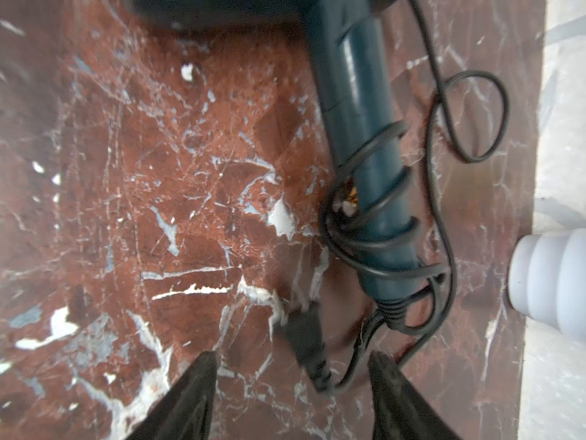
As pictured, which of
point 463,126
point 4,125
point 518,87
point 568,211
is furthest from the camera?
point 568,211

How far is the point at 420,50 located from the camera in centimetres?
18.8

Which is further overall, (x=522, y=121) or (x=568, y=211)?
(x=568, y=211)

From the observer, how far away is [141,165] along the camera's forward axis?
4.02 inches

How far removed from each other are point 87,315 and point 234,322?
60 mm

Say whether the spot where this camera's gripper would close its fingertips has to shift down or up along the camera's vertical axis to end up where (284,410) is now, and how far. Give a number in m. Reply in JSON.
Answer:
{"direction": "down", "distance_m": 0.052}

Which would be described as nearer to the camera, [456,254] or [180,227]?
[180,227]

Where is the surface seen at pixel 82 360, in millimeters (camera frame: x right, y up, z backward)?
(-83, -51, -95)

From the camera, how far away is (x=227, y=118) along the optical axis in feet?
0.389

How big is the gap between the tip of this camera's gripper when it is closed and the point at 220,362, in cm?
4.8

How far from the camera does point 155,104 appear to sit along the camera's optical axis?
10.4 centimetres

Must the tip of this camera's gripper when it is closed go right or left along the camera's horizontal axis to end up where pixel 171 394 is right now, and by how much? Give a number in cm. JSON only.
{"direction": "left", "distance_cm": 3.5}

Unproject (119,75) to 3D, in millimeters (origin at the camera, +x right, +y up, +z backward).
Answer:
(-69, 53, -97)

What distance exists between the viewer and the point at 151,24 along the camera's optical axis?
101 mm

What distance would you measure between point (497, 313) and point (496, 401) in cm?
10.1

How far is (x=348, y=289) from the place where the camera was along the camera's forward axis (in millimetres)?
163

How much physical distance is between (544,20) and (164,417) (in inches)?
19.34

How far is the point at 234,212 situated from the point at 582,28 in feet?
1.552

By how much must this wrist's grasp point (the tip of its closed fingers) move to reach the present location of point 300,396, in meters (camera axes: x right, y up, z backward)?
(0.005, -0.048, -0.054)

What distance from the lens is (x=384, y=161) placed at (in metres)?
0.109

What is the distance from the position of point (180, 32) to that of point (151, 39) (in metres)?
0.012

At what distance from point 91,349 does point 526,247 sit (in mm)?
393

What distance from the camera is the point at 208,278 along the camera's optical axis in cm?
11.8

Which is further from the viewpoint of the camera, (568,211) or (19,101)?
(568,211)

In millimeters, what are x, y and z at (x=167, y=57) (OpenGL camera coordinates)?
(-54, 65, -105)

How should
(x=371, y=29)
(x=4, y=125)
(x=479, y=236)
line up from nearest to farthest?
(x=4, y=125) → (x=371, y=29) → (x=479, y=236)

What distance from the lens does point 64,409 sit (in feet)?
0.306
